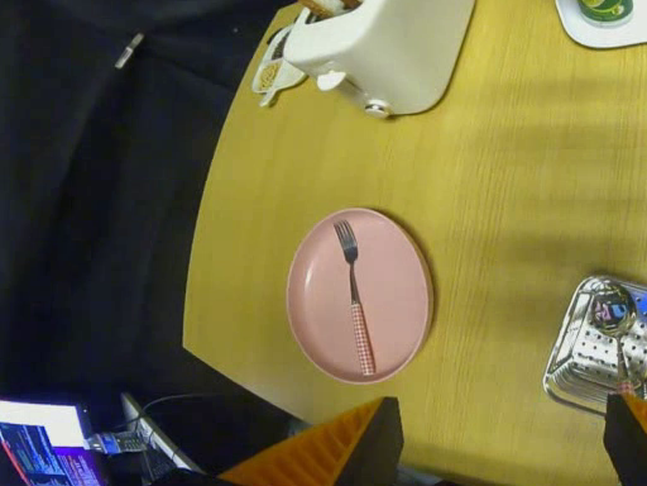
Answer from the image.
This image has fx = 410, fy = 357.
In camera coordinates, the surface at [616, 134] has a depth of 298 mm.
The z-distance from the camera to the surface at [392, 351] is 420 mm.
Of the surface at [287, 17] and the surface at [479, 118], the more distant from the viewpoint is the surface at [287, 17].
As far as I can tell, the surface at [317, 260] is 509 mm from the camera.
